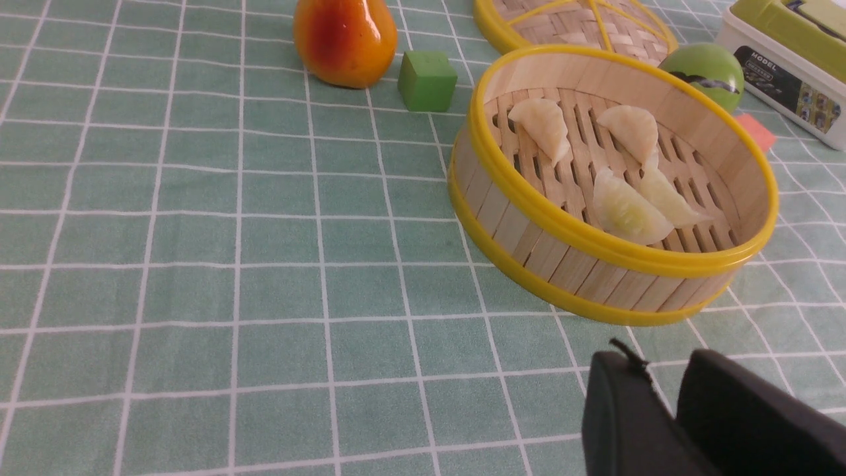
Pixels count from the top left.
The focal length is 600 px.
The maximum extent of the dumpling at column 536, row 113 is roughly 51mm.
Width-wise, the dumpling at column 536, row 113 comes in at 28mm.
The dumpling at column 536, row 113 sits 436mm from the camera.
